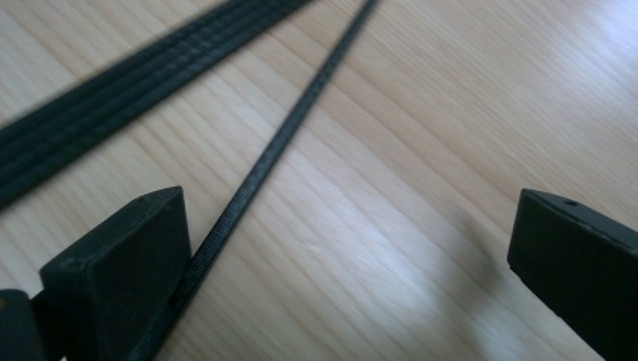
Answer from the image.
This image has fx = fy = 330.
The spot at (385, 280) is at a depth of 10 centimetres.
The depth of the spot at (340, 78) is 12 centimetres.
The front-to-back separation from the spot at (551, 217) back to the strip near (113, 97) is 4 centimetres.
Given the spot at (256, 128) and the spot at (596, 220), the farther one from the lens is the spot at (256, 128).
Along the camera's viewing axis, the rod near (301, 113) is 11 centimetres out.
